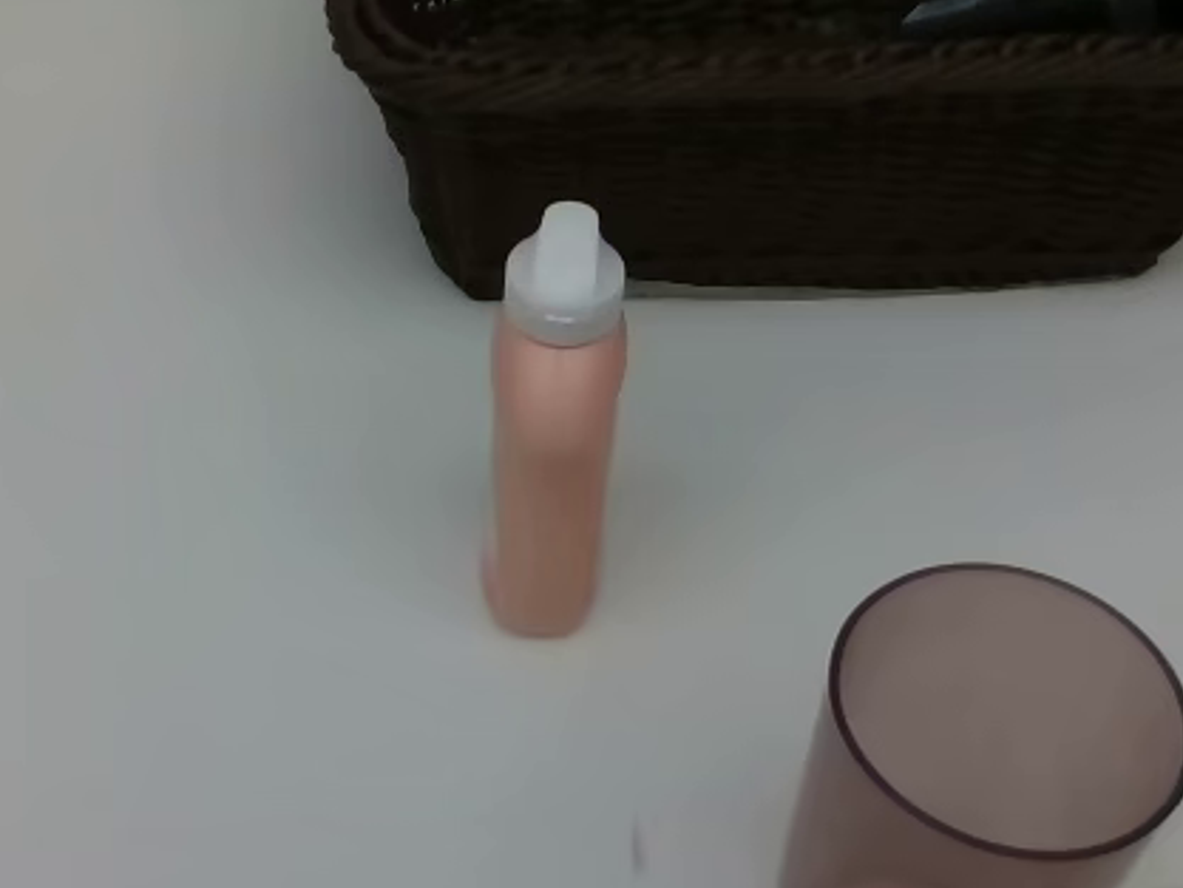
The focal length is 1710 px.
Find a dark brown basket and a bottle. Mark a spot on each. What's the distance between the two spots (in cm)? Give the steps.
Dark brown basket: pixel (733, 92), depth ≈ 47.1 cm
Bottle: pixel (563, 333), depth ≈ 39.7 cm
Gap in the image plane ≈ 9.0 cm
Depth gap = 47.1 - 39.7 = 7.4 cm
Straight-line distance = sqrt(gap in the image plane^2 + depth gap^2) = sqrt(9.0^2 + 7.4^2) = 11.7 cm
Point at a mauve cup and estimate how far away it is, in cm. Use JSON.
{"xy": [1002, 747], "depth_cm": 39.2}
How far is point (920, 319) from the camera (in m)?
0.56
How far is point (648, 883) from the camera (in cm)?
42.6
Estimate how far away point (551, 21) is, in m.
0.66
